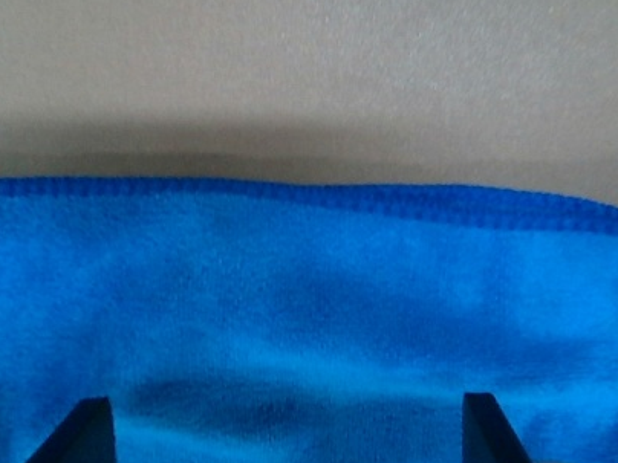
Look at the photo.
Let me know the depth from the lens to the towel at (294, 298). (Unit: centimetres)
About 15.8 centimeters
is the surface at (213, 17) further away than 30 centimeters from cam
No
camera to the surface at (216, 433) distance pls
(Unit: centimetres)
About 16.5 centimeters
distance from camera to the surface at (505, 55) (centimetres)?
About 15.3 centimeters
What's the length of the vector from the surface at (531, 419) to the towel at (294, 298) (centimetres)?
About 7.4 centimeters
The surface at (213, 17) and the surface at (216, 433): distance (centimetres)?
About 11.1 centimeters
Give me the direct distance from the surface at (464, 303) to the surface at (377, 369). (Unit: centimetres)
About 2.9 centimeters
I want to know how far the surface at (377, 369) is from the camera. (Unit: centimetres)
About 16.2 centimeters
